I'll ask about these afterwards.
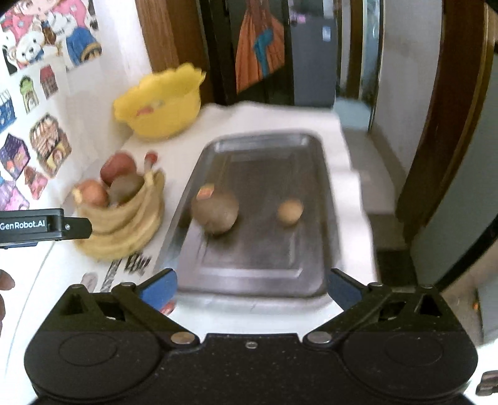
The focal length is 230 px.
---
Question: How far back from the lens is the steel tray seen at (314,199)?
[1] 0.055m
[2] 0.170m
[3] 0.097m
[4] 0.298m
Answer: [4] 0.298m

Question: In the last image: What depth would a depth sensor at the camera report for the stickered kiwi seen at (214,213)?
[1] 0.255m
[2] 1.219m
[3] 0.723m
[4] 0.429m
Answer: [1] 0.255m

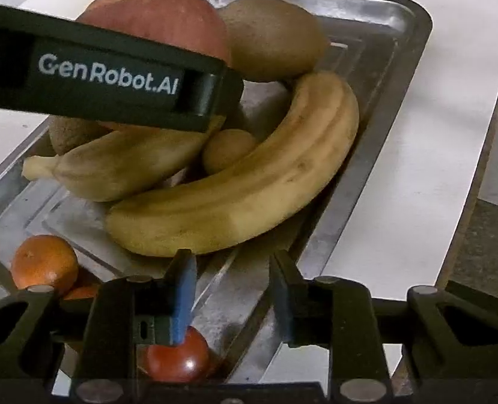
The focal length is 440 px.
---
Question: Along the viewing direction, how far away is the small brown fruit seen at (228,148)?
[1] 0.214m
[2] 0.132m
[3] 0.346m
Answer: [1] 0.214m

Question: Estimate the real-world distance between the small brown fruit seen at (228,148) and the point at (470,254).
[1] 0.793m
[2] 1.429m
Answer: [1] 0.793m

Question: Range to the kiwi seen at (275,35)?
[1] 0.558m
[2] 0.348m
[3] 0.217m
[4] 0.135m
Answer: [3] 0.217m

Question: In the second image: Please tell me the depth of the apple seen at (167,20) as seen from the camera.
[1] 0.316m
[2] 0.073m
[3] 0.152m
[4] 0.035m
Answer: [3] 0.152m

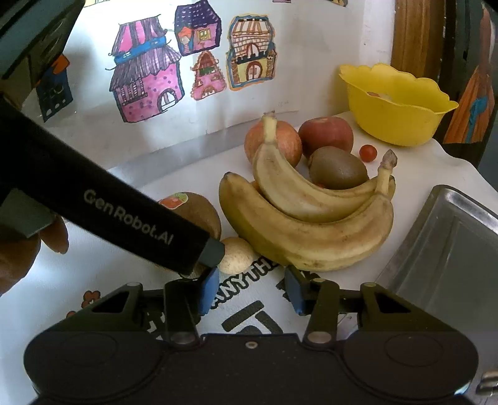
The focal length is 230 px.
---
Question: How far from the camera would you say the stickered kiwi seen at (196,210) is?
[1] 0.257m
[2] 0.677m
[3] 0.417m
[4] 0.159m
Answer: [4] 0.159m

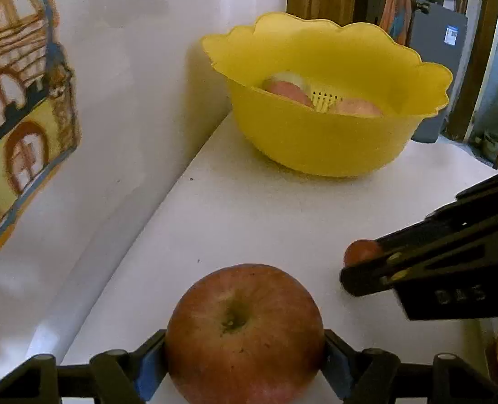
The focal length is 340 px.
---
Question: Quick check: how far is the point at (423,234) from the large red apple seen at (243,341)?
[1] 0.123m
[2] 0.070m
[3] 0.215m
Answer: [1] 0.123m

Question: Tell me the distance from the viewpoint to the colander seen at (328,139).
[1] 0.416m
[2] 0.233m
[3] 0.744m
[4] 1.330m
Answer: [2] 0.233m

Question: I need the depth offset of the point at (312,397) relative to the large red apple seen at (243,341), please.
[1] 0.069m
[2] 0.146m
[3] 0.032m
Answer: [3] 0.032m

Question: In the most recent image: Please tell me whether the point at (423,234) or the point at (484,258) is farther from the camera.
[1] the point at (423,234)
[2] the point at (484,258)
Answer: [1] the point at (423,234)

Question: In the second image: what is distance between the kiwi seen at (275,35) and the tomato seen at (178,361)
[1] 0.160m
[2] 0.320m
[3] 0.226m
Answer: [1] 0.160m

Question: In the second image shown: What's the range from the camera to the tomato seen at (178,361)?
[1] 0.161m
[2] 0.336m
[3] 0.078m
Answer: [1] 0.161m

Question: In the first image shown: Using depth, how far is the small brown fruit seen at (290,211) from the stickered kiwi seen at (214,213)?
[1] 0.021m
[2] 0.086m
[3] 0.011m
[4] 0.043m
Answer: [2] 0.086m

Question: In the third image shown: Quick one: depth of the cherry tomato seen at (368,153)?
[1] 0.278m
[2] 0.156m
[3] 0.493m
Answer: [1] 0.278m

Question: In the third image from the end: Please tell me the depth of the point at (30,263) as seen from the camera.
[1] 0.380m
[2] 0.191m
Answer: [2] 0.191m

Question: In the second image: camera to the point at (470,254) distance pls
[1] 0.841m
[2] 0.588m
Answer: [1] 0.841m

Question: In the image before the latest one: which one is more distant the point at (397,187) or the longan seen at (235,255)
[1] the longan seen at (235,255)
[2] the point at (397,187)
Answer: [2] the point at (397,187)

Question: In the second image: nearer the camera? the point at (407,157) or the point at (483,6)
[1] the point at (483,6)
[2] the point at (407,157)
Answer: [2] the point at (407,157)

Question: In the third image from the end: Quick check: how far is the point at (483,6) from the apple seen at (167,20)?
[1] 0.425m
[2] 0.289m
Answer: [2] 0.289m

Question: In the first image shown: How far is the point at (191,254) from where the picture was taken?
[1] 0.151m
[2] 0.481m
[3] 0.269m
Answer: [3] 0.269m

